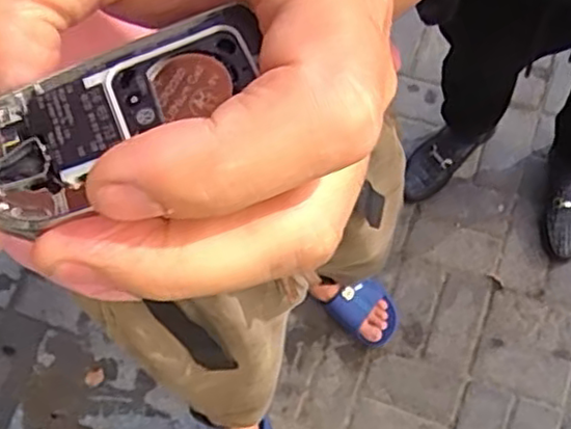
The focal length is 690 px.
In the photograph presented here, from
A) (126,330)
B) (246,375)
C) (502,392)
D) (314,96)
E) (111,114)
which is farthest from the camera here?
(502,392)

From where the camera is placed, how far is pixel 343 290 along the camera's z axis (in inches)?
52.50

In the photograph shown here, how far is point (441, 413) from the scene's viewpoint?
132.2 cm

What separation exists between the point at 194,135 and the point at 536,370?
1.372m

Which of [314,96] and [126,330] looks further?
[126,330]

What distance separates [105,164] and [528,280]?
135.7 centimetres

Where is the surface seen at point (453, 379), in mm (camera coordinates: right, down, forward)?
(334, 328, 1340)

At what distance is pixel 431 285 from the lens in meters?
1.412

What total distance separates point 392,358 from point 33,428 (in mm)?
767

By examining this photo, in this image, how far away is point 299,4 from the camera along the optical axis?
0.412 feet

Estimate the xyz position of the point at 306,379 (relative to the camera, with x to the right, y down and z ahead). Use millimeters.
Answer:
(45, 339, 1410)

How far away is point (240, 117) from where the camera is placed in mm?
112

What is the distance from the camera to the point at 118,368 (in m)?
1.485

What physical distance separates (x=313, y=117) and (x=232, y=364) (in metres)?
0.650

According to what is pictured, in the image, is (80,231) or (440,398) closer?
(80,231)

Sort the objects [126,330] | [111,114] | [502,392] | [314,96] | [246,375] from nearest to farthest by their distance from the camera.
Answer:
1. [314,96]
2. [111,114]
3. [126,330]
4. [246,375]
5. [502,392]

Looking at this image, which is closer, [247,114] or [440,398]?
[247,114]

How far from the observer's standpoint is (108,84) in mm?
144

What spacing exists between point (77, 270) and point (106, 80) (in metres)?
0.041

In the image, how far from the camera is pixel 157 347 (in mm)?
642

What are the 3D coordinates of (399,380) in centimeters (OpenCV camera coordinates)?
(22.9, 33.3, 136.1)

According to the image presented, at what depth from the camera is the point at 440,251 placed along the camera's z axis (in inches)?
56.06

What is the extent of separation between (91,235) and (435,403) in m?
1.301
